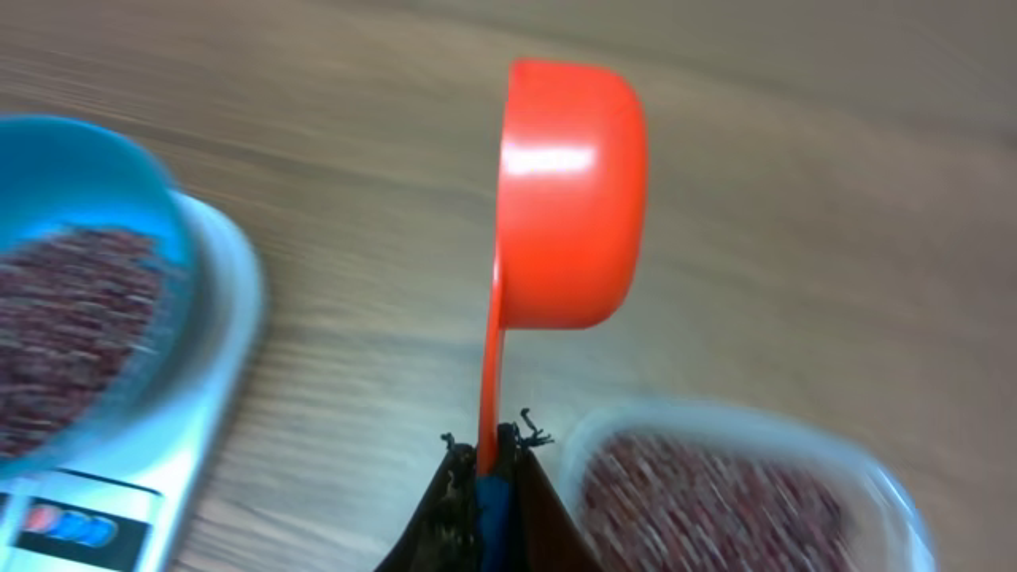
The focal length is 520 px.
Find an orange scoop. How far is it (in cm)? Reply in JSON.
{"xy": [574, 129], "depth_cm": 10.0}
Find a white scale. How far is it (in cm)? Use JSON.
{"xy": [92, 515], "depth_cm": 25.5}
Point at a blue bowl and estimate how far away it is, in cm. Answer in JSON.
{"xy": [83, 180], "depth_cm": 26.9}
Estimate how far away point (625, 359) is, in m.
0.312
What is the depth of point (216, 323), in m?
0.277
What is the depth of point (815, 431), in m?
0.300
